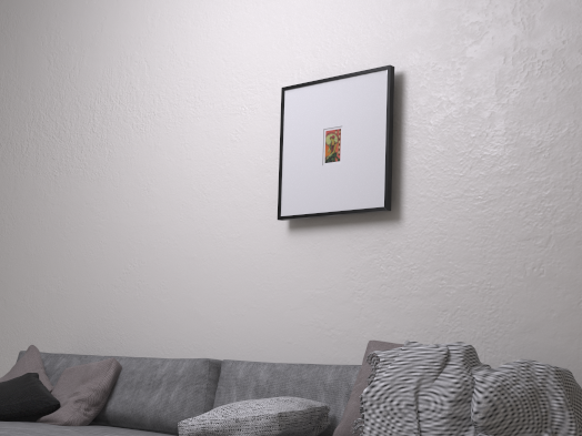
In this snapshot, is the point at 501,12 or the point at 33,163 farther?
the point at 33,163

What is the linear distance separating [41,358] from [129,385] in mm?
660

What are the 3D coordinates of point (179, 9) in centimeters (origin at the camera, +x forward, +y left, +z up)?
(490, 55, 102)

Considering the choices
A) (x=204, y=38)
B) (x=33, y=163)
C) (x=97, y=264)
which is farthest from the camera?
(x=33, y=163)

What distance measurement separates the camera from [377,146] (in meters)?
3.89

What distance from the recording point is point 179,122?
4803 millimetres

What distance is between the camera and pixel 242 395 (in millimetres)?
3806

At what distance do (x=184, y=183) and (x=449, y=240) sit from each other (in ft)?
5.02

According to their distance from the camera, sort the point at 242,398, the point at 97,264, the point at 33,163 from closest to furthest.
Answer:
the point at 242,398, the point at 97,264, the point at 33,163

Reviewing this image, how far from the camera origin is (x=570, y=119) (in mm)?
3428

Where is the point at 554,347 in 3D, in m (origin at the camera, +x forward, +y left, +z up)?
(3.35, -0.91, -0.45)

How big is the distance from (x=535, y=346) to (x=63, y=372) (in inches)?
87.5

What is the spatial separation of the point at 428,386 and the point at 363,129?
49.1 inches

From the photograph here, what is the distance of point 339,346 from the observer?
3.98 metres

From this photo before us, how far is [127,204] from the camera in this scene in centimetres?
499

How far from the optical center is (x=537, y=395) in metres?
3.01

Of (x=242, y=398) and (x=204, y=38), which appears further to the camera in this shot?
(x=204, y=38)

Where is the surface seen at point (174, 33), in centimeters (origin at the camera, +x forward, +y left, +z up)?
(490, 57, 90)

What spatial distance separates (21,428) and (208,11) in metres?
2.14

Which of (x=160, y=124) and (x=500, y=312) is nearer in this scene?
(x=500, y=312)

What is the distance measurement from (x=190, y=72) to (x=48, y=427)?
184 centimetres

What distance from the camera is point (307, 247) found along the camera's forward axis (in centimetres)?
416

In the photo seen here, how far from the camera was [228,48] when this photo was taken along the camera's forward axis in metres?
4.63
